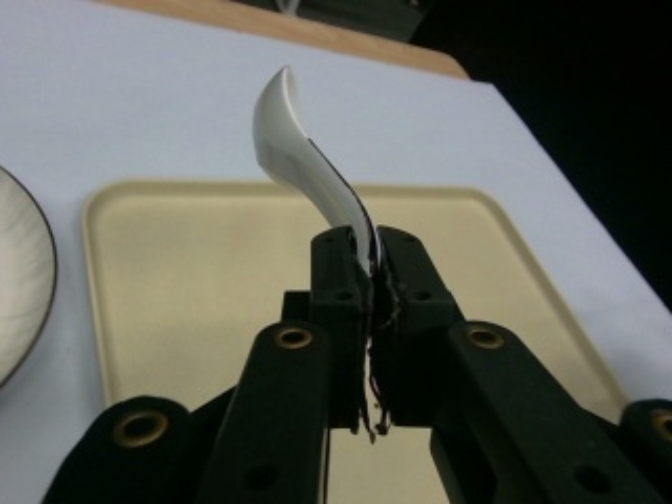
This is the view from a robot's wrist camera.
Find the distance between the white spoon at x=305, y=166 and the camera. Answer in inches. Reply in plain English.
The white spoon at x=305, y=166 has a depth from the camera of 5 in.
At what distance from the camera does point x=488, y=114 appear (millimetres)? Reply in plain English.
Point x=488, y=114 lies at roughly 618 mm from the camera.
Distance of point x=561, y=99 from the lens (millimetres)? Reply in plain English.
The estimated depth of point x=561, y=99 from the camera is 1054 mm.
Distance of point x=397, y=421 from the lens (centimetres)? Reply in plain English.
Point x=397, y=421 lies at roughly 9 cm from the camera.
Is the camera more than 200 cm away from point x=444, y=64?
No.
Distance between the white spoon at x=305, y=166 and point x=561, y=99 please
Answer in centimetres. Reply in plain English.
The segment joining the white spoon at x=305, y=166 and point x=561, y=99 has a length of 111 cm.
